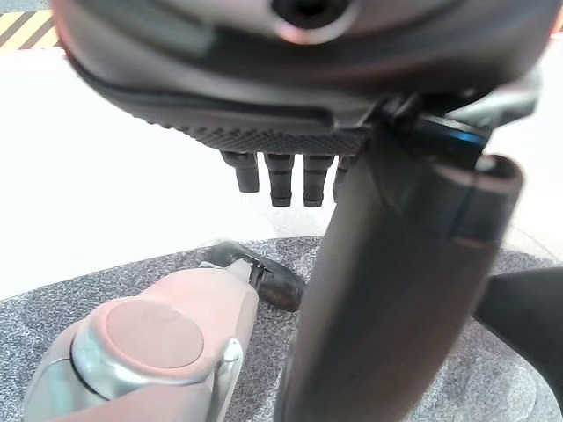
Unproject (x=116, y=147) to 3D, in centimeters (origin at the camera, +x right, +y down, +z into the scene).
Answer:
(-31.6, -13.3, 47.6)

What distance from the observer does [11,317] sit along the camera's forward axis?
430mm

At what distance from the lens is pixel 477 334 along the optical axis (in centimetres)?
55.6

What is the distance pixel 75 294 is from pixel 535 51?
59.1cm

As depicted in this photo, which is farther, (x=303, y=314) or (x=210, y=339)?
(x=210, y=339)

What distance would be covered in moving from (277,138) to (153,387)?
13.1cm

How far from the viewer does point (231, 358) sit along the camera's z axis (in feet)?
0.615

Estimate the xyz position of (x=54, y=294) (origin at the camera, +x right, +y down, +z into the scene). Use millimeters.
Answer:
(-398, 119, 442)

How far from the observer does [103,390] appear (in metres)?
0.130

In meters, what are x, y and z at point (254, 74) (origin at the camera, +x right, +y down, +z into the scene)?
(-0.007, -0.026, 0.047)

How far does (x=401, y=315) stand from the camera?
6.1 cm

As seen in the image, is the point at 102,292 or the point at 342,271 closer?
the point at 342,271

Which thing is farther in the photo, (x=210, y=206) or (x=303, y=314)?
(x=210, y=206)

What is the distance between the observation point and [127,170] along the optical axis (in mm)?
477

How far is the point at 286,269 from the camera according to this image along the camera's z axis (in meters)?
0.492

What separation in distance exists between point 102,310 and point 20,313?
0.458 m

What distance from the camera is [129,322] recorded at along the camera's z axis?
0.483 ft

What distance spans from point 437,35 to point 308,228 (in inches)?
18.54

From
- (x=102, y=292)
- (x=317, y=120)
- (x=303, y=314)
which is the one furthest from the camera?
(x=102, y=292)

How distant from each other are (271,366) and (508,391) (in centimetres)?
49.9

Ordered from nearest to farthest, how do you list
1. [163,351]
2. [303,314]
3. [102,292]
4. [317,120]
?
1. [317,120]
2. [303,314]
3. [163,351]
4. [102,292]

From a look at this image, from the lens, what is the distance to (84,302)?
1.468ft

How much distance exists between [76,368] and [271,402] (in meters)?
0.418
